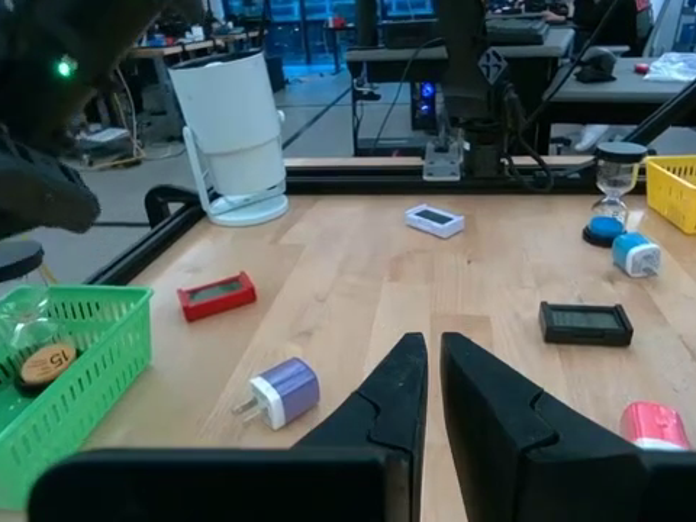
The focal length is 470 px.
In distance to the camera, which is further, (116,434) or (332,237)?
(332,237)

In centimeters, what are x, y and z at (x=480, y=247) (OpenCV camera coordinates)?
(14.0, -1.4, 48.4)

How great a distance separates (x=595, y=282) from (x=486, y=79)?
10.91 inches

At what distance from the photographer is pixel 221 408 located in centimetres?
31.6

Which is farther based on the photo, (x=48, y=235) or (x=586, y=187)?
(x=48, y=235)

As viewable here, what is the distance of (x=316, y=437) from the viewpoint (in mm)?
61

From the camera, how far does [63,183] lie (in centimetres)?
23.2

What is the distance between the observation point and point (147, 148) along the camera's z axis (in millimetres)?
3939

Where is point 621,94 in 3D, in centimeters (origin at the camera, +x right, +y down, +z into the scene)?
(51.0, -31.0, 83.6)

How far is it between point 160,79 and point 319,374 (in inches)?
178.04

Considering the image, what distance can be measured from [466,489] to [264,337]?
312mm

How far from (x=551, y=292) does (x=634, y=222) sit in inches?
7.58

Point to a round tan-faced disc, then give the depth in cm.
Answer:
(42,364), 33.6 cm

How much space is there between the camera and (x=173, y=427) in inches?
12.02

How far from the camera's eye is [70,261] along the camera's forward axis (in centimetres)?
242.5

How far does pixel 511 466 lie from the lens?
60 mm

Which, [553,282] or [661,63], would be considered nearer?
[553,282]

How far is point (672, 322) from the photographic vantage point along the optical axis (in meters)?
0.348
